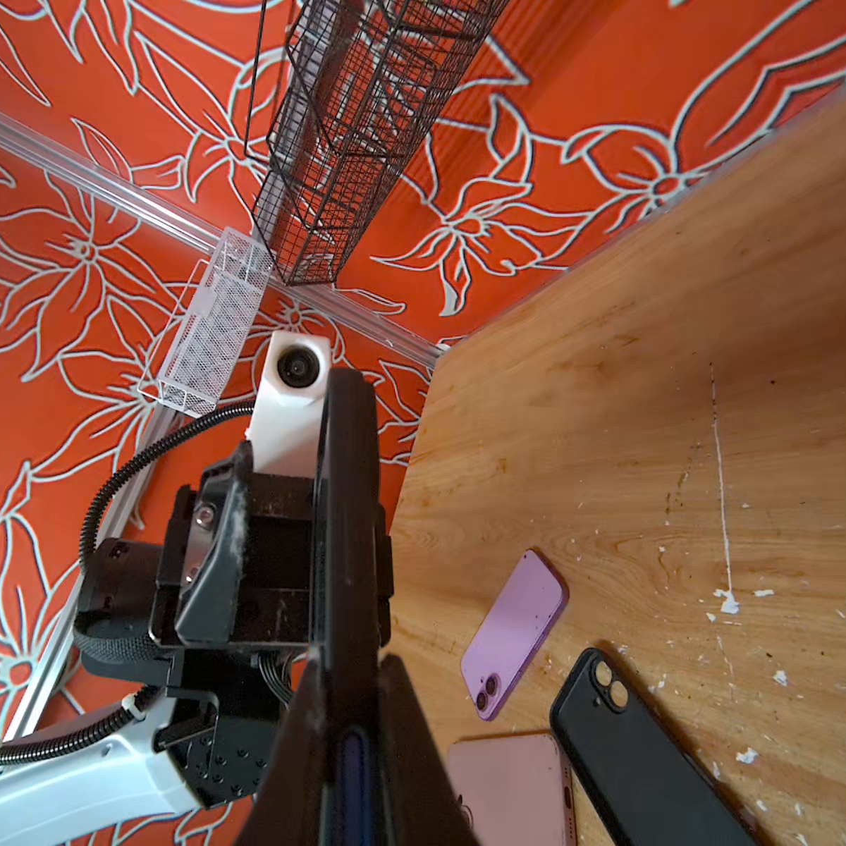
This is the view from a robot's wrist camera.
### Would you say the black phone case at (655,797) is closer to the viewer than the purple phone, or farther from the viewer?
closer

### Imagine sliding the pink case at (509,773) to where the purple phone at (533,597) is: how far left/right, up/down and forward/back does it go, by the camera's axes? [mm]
40 mm to the right, then 115 mm up, then 56 mm forward

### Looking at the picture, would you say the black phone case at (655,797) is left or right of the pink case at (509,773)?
right

